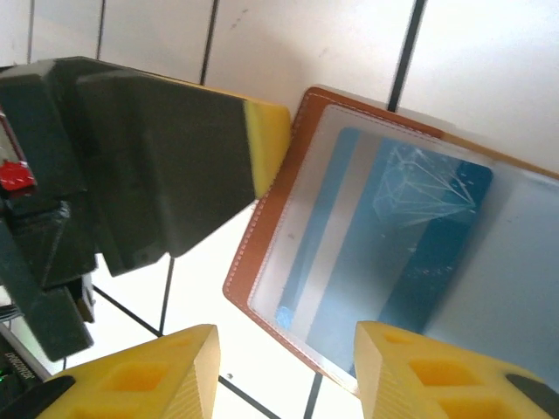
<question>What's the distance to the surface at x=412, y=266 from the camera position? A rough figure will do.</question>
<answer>12 centimetres</answer>
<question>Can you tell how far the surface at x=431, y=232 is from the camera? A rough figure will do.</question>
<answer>11 centimetres</answer>
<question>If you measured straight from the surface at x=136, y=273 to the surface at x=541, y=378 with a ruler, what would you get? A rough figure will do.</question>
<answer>20 centimetres</answer>
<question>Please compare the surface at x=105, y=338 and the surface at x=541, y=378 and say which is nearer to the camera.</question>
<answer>the surface at x=541, y=378</answer>
